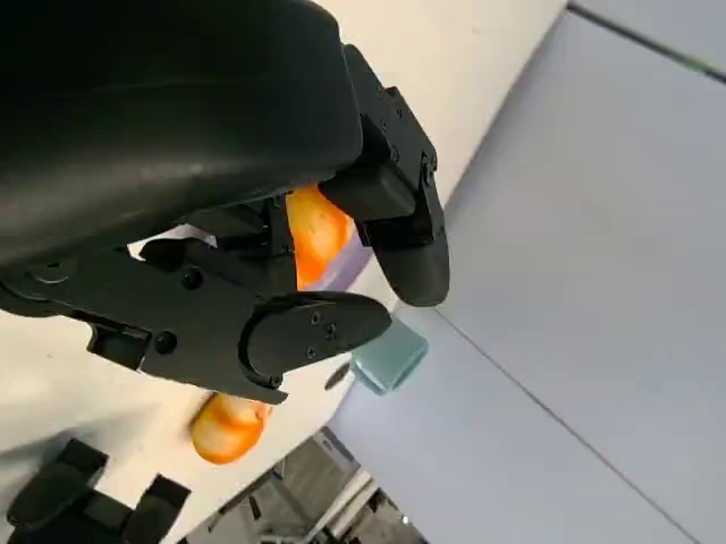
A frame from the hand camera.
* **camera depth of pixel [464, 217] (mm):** 551
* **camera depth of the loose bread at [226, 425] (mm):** 395
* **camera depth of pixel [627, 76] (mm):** 405
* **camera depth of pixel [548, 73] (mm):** 447
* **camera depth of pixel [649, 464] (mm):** 487
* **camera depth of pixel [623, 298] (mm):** 461
